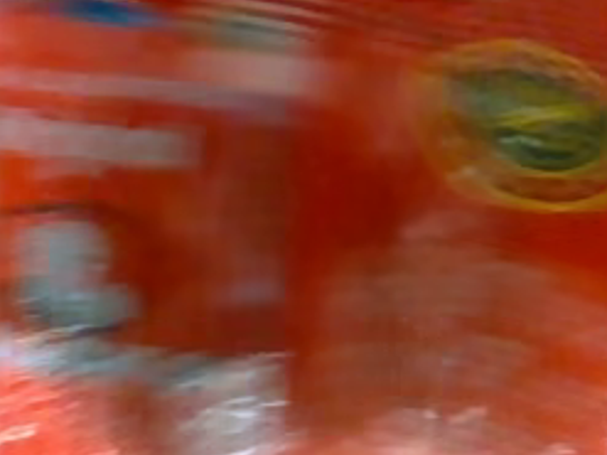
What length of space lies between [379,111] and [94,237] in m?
0.043

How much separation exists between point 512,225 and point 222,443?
51 mm

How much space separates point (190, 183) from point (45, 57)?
26mm

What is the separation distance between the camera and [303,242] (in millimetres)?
111

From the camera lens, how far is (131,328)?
4.35 inches

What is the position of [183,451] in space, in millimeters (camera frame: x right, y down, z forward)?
(-17, 32, 110)

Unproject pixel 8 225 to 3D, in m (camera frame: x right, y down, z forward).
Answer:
(-0.042, 0.000, 0.113)

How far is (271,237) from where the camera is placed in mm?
111

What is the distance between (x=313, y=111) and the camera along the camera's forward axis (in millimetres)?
111

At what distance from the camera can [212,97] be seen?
11.0cm

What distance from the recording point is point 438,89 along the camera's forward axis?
11.2 cm

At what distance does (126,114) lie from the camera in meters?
0.110

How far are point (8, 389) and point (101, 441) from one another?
16 mm

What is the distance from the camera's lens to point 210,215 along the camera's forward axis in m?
0.110

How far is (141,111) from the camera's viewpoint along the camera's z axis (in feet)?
0.360

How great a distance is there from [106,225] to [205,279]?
0.051 ft

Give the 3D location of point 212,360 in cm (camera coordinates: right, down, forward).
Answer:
(-1.3, 1.9, 11.0)

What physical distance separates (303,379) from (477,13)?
56mm
